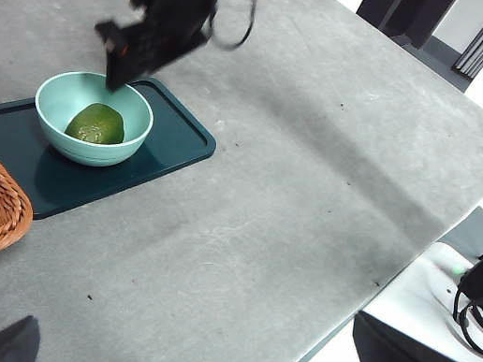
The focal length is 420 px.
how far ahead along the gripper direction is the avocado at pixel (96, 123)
14.2 inches
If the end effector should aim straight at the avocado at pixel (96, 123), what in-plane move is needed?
4.3 inches to the left, then 0.5 inches up
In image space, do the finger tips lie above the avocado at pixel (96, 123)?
no
